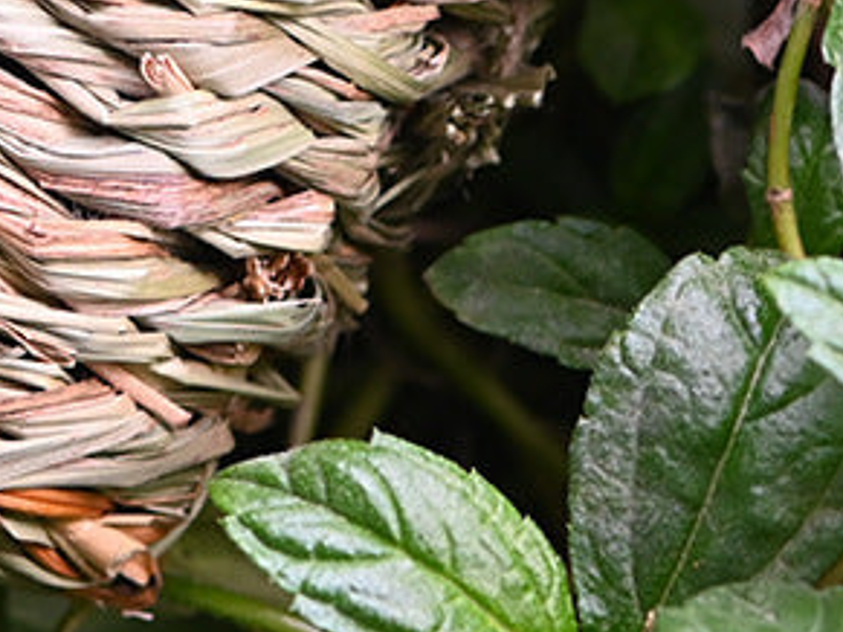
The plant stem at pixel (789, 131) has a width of 0.3 cm.
